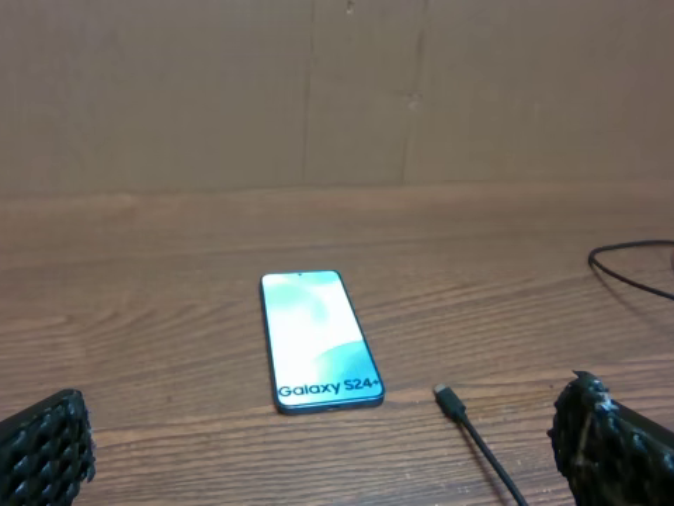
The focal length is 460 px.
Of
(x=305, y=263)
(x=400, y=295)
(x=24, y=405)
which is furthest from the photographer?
(x=305, y=263)

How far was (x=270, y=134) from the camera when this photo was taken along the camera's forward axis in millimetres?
584

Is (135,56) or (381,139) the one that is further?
(381,139)

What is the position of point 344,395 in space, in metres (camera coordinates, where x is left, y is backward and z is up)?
(-0.005, -0.306, -0.095)

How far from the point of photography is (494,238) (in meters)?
0.539

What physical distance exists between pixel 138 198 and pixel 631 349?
53.4 cm

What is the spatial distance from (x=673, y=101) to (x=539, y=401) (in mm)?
644

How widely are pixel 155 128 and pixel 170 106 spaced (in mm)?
33

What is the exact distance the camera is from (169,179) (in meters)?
0.575

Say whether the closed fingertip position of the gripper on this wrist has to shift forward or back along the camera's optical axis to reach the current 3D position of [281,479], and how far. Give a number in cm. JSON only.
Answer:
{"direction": "forward", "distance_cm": 16.2}

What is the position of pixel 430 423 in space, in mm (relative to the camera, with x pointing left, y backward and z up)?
(-61, -302, -112)

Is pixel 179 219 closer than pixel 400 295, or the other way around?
pixel 400 295

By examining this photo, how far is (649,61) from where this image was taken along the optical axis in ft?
2.235

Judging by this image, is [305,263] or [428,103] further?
[428,103]

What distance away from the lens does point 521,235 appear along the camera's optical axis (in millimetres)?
552

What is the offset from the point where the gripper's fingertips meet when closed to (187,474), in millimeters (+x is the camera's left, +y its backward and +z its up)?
(79, -159, -92)

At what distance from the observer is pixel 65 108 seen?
1.658 ft

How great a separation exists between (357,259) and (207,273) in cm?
15.1

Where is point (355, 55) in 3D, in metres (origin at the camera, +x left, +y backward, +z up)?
(-0.023, -0.567, 0.245)

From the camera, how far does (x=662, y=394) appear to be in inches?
13.57

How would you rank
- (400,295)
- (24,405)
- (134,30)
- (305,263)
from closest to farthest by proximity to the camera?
(24,405) → (400,295) → (305,263) → (134,30)

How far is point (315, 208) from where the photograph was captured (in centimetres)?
56.7

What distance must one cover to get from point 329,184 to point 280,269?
227 millimetres

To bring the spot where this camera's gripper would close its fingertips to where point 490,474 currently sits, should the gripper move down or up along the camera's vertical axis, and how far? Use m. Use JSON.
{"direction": "down", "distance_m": 0.097}

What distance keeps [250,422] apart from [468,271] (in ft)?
0.901

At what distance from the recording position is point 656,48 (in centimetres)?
67.5

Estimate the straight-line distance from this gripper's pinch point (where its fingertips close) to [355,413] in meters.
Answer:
0.221
